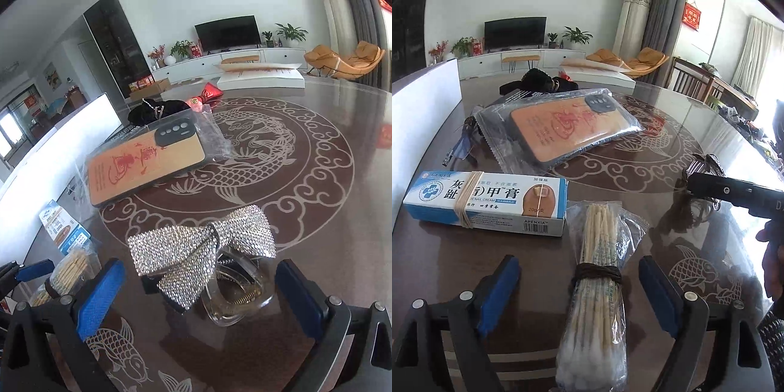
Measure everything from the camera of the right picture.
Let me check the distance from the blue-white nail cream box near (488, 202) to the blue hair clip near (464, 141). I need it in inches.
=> 4.7
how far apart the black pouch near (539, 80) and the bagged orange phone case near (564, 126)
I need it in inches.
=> 4.9
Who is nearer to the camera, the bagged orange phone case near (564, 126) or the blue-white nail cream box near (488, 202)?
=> blue-white nail cream box
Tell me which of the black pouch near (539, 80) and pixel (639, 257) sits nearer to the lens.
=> pixel (639, 257)
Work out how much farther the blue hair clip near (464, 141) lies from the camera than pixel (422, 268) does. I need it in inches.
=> 3.3
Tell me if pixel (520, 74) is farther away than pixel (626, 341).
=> yes
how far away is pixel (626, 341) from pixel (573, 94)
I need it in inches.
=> 10.2
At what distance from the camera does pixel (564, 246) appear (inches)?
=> 5.0
